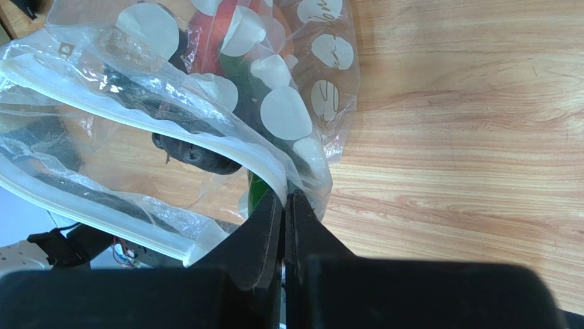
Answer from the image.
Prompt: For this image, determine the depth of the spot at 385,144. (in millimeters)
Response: Roughly 291mm

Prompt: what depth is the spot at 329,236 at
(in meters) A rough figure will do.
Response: Roughly 0.10m

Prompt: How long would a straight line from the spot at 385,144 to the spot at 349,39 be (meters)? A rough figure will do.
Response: Roughly 0.08m

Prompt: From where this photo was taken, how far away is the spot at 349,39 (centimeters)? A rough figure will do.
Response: Roughly 25cm

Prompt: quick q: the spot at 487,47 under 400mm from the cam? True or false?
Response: True

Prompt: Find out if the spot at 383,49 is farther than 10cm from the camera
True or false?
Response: True

